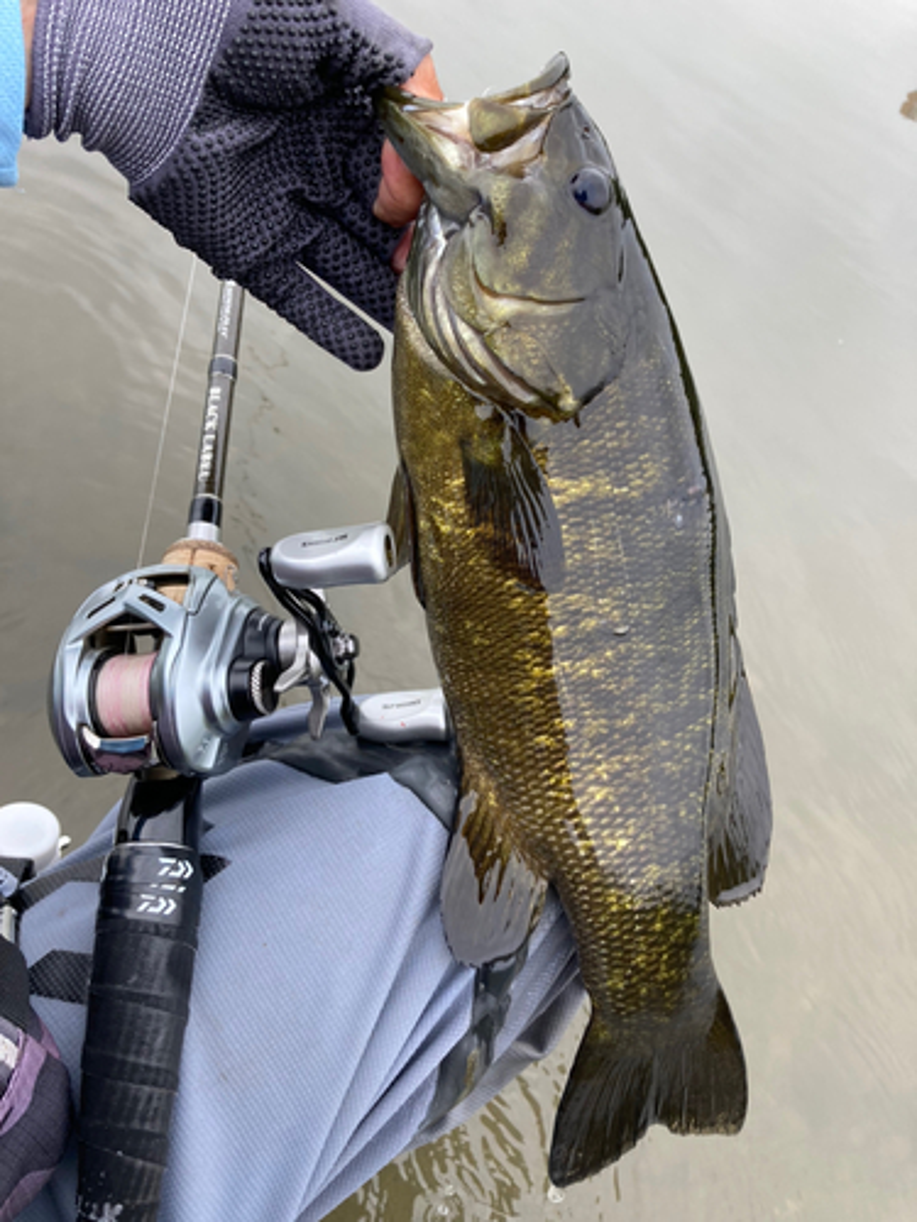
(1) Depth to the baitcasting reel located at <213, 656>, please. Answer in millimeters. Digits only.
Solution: 341
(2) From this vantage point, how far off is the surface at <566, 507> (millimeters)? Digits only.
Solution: 356
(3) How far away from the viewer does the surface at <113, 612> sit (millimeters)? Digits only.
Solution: 339
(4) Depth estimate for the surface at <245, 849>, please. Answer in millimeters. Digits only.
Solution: 354
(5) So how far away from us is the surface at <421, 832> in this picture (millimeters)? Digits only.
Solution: 360
